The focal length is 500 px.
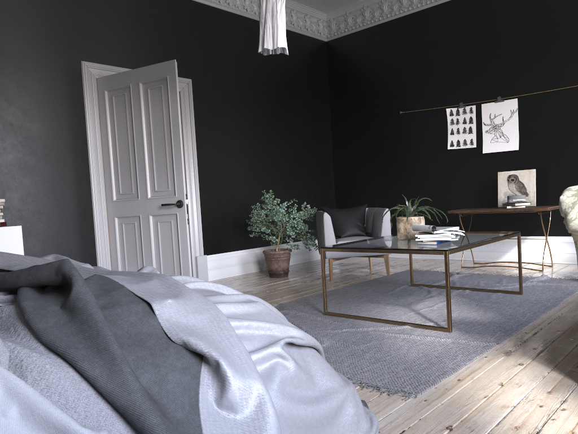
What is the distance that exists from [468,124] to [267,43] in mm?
4537

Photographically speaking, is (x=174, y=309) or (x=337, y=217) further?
(x=337, y=217)

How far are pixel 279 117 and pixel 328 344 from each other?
4.78 meters

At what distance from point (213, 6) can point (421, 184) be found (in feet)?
12.3

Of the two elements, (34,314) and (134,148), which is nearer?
(34,314)

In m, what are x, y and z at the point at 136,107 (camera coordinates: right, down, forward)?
(-1.55, -1.21, 5.09)

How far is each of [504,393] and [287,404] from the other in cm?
138

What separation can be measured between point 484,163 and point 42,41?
5384 mm

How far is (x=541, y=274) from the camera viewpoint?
5.37 meters

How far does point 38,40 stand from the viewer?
4889mm

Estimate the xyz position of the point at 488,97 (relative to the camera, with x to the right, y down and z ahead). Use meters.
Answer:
(2.60, -1.69, 6.52)

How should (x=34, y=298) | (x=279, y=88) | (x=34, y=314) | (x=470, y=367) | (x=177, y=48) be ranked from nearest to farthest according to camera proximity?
1. (x=34, y=314)
2. (x=34, y=298)
3. (x=470, y=367)
4. (x=177, y=48)
5. (x=279, y=88)

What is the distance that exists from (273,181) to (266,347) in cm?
586

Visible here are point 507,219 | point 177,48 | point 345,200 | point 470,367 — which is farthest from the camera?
point 345,200

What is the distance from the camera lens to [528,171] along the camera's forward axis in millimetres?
5992

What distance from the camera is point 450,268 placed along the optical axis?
624 centimetres

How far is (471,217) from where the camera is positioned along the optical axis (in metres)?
6.43

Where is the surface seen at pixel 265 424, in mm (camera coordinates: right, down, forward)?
(-63, 519, 1317)

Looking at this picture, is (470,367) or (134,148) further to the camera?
(134,148)

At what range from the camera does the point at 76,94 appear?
5.16 meters

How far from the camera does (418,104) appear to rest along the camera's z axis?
720 cm

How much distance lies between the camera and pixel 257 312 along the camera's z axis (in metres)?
1.73

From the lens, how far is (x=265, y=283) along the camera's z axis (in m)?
5.93
